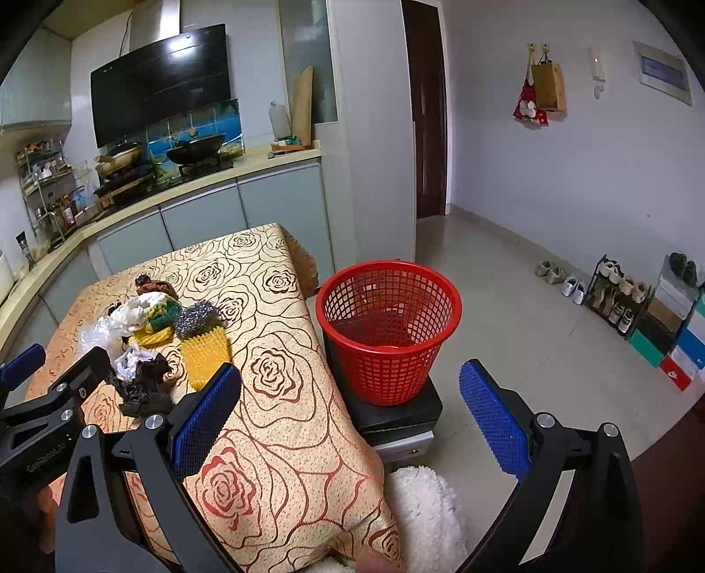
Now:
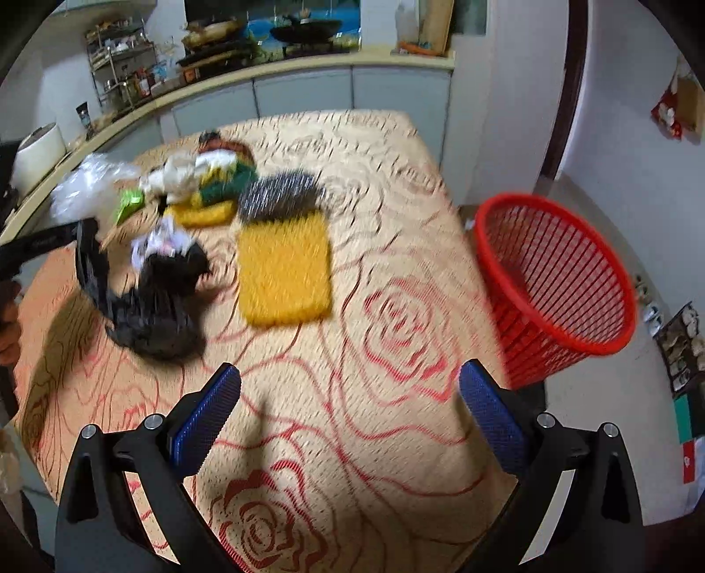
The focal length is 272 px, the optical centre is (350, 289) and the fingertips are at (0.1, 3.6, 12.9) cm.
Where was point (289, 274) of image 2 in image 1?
[210, 362]
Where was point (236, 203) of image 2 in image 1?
[173, 327]
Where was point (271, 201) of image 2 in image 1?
[192, 323]
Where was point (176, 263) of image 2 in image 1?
[152, 365]
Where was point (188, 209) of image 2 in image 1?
[145, 335]
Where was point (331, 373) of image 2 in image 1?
[239, 403]
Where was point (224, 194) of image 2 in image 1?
[165, 322]
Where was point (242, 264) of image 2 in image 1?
[185, 362]
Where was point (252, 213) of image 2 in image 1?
[184, 332]
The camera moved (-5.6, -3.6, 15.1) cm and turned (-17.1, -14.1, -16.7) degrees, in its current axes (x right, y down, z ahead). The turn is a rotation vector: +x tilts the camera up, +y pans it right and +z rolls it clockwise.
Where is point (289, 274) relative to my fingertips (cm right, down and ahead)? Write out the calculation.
Same point in image 1: (210, 362)
Lens distortion: too large to triangulate
Estimated depth ~ 16.3 cm
Right of the camera = (x - centre x) * depth / focal length = (289 - 350) * 16.3 / 272 = -3.7 cm
Down from the camera = (y - centre y) * depth / focal length = (274 - 289) * 16.3 / 272 = -0.9 cm
From the fingertips = (right, down, depth) - fingertips = (-3.7, -0.9, 16.3) - (0.1, 3.6, 12.9) = (-3.8, -4.5, 3.4) cm
Would closing now pinch that exact spot? no
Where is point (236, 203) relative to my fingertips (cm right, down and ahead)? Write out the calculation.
Same point in image 1: (173, 327)
Lens distortion: too large to triangulate
Estimated depth ~ 23.3 cm
Right of the camera ~ -10.8 cm
Down from the camera ~ -8.2 cm
From the fingertips = (right, down, depth) - fingertips = (-10.8, -8.2, 23.3) - (0.1, 3.6, 12.9) = (-10.9, -11.8, 10.4) cm
Would closing now pinch that exact spot? no
